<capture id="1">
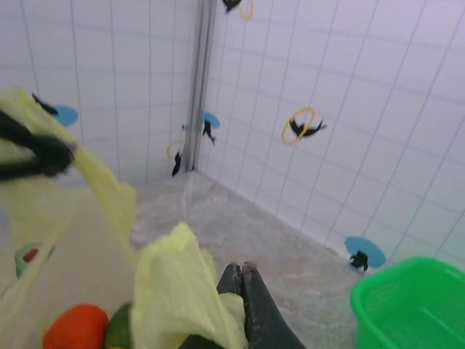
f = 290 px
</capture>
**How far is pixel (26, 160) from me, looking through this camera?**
Approx. 14.5 centimeters

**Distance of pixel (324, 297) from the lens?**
Approx. 52.4 centimeters

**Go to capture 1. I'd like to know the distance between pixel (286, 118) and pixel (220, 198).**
Approx. 27.3 centimeters

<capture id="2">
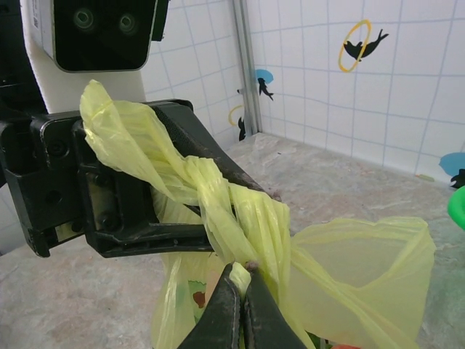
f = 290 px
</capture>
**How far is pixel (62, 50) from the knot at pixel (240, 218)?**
Approx. 9.1 centimeters

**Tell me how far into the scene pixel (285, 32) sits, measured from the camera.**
Approx. 70.2 centimeters

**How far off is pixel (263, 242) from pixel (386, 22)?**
Approx. 58.5 centimeters

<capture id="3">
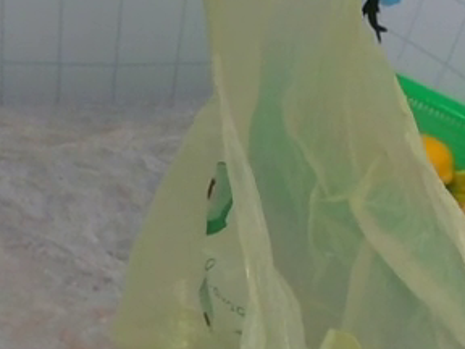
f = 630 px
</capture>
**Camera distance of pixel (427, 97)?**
Approx. 73.4 centimeters

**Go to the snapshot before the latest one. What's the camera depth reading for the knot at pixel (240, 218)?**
Approx. 10.2 centimeters

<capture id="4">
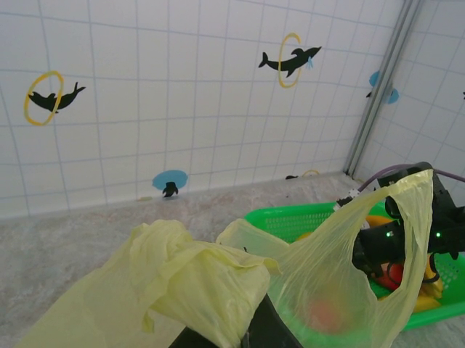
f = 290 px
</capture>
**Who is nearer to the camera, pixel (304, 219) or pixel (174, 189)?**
Pixel (304, 219)

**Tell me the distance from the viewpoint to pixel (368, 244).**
Approx. 42.5 centimeters

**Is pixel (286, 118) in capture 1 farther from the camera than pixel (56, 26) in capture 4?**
Yes

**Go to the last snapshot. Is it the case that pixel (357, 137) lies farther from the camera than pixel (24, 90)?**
Yes

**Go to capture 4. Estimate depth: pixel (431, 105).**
Approx. 75.6 centimeters

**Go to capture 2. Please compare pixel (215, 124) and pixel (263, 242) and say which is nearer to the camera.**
Pixel (263, 242)

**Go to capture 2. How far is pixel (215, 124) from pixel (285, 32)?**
Approx. 31.2 centimeters

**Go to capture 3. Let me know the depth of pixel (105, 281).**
Approx. 49.7 centimeters

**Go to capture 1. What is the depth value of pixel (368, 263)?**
Approx. 62.4 centimeters

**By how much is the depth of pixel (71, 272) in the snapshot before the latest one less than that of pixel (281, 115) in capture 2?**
34.1 centimeters

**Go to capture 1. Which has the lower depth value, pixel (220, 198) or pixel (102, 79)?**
Pixel (102, 79)

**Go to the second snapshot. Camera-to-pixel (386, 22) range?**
Approx. 51.9 centimeters

